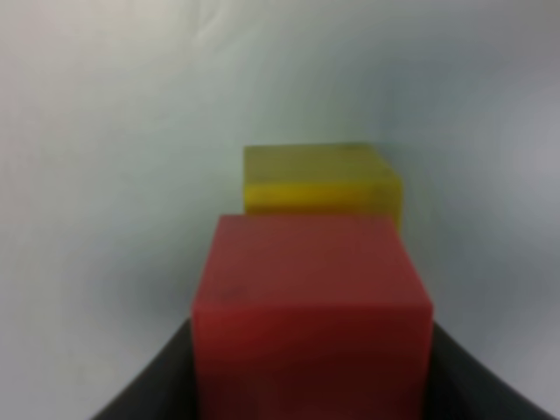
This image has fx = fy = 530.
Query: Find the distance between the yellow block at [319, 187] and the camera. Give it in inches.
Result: Close to 5 inches.
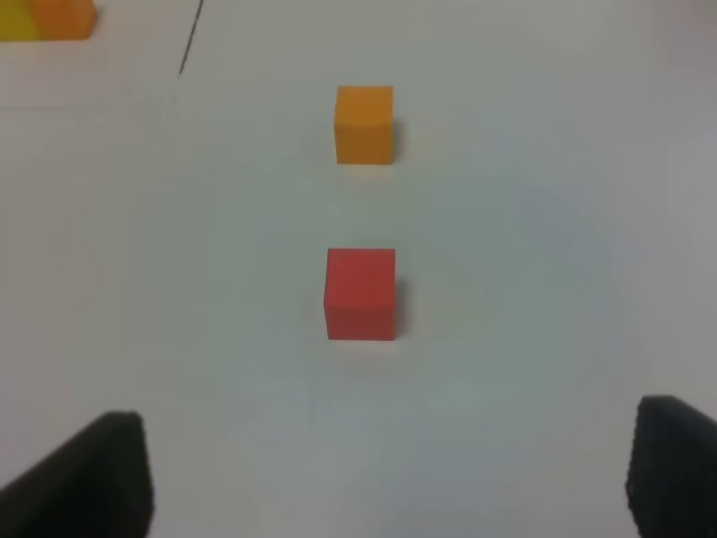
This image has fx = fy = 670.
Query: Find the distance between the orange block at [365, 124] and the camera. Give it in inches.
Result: Close to 19 inches.
